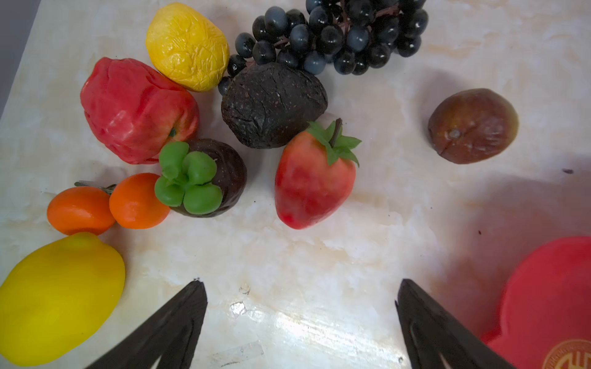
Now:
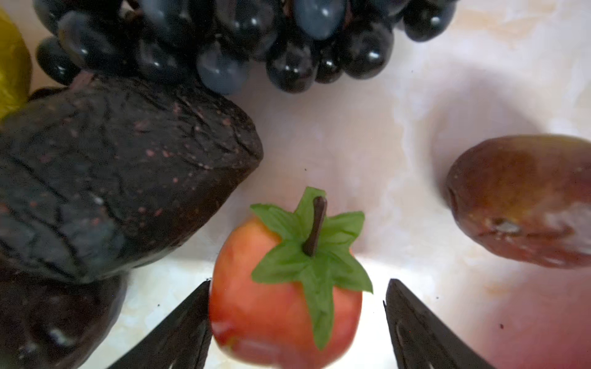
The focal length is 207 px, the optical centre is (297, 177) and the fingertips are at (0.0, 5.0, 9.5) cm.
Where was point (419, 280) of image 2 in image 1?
[418, 194]
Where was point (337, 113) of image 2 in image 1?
[364, 93]
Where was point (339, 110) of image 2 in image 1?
[365, 92]
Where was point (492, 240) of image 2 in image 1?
[451, 147]
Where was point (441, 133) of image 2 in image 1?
[424, 105]
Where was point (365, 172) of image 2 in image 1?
[380, 125]
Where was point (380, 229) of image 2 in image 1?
[391, 160]
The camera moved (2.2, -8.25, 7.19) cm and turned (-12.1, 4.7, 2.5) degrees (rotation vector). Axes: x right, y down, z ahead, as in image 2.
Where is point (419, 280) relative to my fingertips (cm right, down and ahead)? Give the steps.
In image 1: (418, 194)
Lens distortion: small
Corrected for the turn = (418, 194) rotated by (12.1, -4.7, -2.5) degrees = (397, 146)
Parallax in y = 146 − 280 = -134 px
Pixels from centre = 146 − 177 = -31 px
Depth = (focal length × move down − pixels from centre × move ahead) ÷ parallax = (207 × (-8.25) − (-31) × 7.19) ÷ (-134) = (-1707.75 − (-222.89)) ÷ (-134) = -1484.86 ÷ (-134) = 11.1 cm
Right of the camera ≈ 6.5 cm
Down from the camera ≈ 5.2 cm
Offset = (right, down, depth) − fingertips = (6.5, 5.2, 11.1) − (0.0, 5.0, 9.5) = (6.5, 0.2, 1.6) cm
Between the fingers? no
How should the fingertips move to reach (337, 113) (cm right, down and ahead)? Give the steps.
In image 1: (364, 93)
Lens distortion: small, but non-square pixels can throw off triangulation
Depth by eye ≈ 10.1 cm
Right of the camera ≈ 1.9 cm
Down from the camera ≈ -2.9 cm
Offset = (right, down, depth) − fingertips = (1.9, -2.9, 10.1) − (0.0, 5.0, 9.5) = (1.9, -7.9, 0.6) cm
Between the fingers? no
